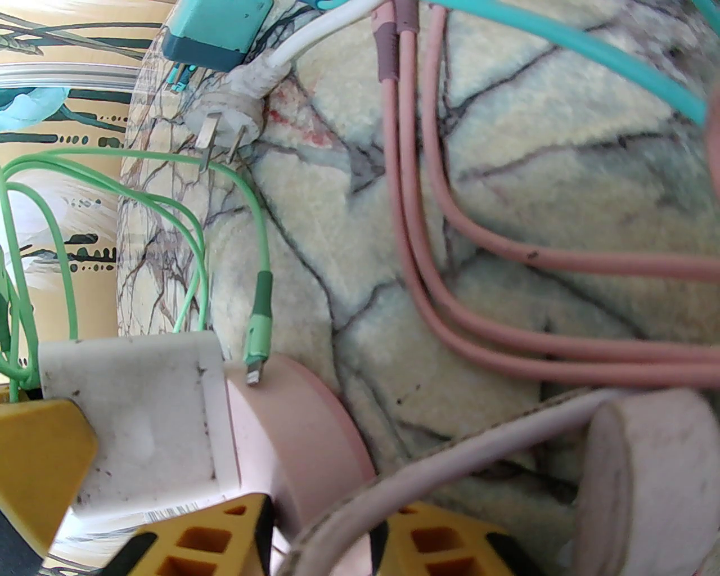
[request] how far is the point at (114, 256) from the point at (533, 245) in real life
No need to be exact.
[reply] That's roughly 63cm.
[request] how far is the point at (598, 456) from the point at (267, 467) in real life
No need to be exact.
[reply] That's roughly 8cm.
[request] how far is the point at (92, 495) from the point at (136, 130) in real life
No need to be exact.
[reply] That's roughly 44cm.
